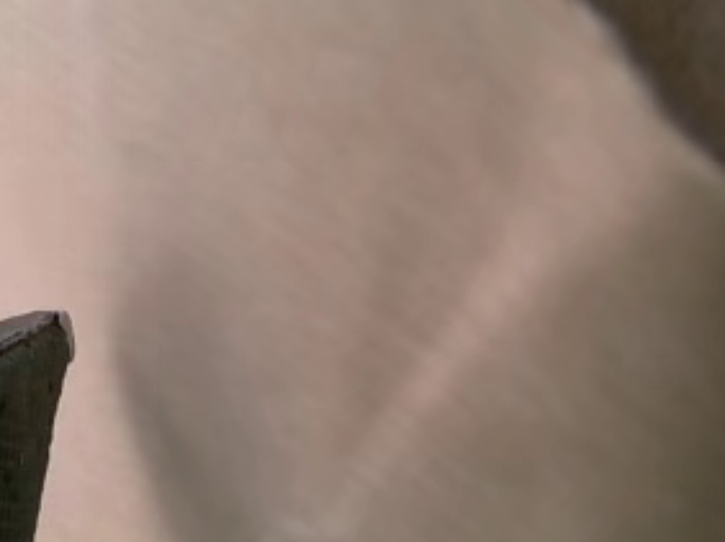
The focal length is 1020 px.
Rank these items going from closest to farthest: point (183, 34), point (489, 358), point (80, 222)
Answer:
point (489, 358) < point (183, 34) < point (80, 222)

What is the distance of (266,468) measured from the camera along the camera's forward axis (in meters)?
0.08

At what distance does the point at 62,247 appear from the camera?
0.359 feet

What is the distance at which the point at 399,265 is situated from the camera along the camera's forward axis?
7.0 cm

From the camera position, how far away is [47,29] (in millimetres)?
101

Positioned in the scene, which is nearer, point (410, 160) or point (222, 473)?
point (410, 160)

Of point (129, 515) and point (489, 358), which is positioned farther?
point (129, 515)

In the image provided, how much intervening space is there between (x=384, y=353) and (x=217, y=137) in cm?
2.3

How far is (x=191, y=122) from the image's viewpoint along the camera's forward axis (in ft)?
0.27

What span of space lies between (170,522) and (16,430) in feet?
0.08

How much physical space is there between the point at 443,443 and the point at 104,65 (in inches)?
2.00

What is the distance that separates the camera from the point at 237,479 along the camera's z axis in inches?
3.46

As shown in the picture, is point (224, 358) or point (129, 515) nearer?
point (224, 358)

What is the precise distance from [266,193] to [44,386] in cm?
2.9

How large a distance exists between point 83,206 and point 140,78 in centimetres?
2.1

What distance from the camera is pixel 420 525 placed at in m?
0.07

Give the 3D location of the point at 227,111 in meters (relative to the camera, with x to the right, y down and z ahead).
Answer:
(-0.010, -0.012, 0.078)

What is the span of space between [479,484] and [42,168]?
6.7 centimetres

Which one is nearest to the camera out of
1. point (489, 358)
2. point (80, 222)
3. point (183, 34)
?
point (489, 358)

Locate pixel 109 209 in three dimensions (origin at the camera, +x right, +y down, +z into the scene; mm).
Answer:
(-25, -6, 99)

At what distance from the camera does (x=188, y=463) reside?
0.10m

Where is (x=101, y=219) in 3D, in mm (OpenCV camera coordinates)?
(-26, -5, 101)

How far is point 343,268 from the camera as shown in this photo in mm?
72
